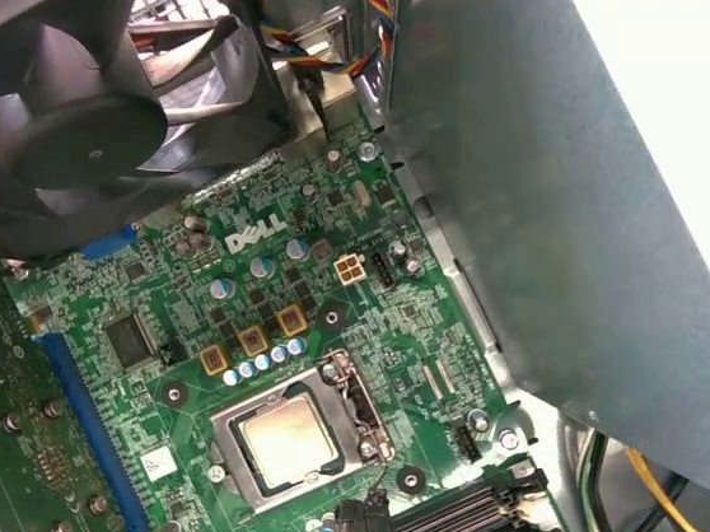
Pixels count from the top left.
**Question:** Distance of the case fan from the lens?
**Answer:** 4.2 inches

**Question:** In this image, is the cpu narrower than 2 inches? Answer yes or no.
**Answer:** yes

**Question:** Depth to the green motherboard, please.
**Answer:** 8.4 inches

